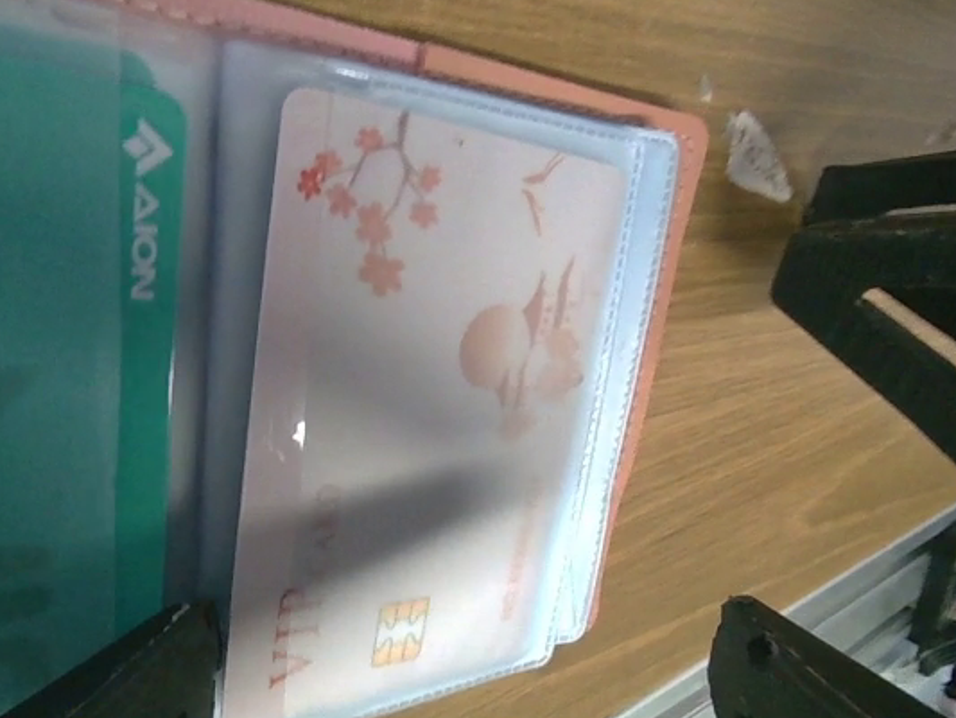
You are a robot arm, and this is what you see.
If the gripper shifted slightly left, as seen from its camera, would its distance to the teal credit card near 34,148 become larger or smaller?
Smaller.

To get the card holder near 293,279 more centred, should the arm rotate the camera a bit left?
Yes.

